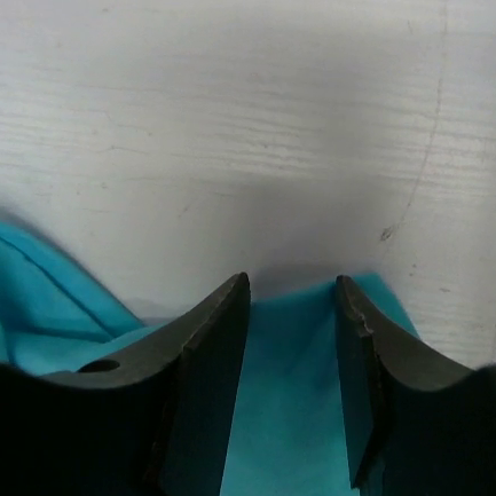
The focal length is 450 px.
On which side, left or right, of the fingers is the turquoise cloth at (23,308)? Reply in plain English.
Aligning the TCP with the turquoise cloth at (23,308) requires a shift to the left.

